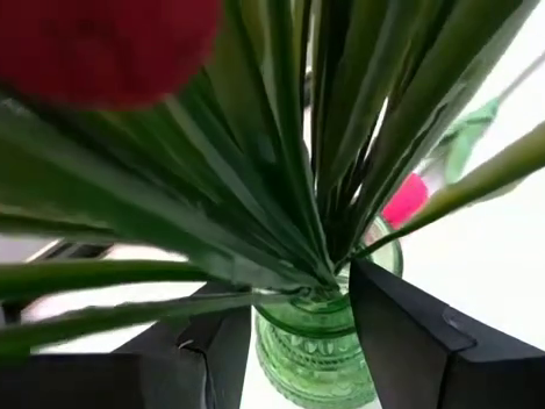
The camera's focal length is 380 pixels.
Tell me the sideways distance I'd have to cover to line up with the red tulip at (410, 196).
[a] 8.3 cm right
[b] 8.3 cm left
a
In gripper-forward terms, how far away is the red tulip at (410, 196) from the tips?
[a] 13.6 cm
[b] 7.7 cm
a
